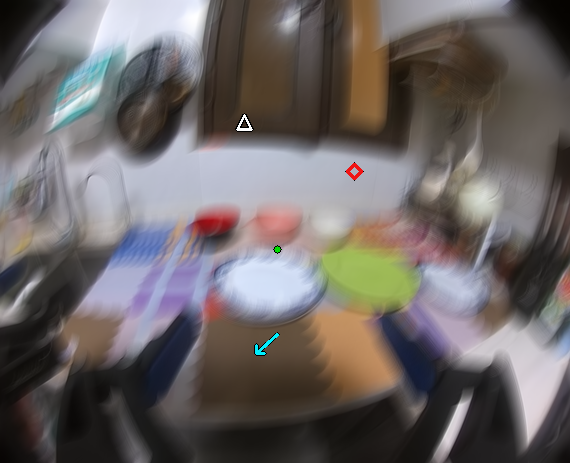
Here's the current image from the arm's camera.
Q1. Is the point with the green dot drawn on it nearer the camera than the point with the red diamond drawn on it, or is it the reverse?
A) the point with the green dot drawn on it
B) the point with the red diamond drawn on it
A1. A)

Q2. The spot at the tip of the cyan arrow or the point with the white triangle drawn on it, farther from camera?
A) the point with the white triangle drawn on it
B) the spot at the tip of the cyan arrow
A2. A)

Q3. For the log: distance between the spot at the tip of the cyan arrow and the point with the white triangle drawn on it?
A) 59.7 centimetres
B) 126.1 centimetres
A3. A)

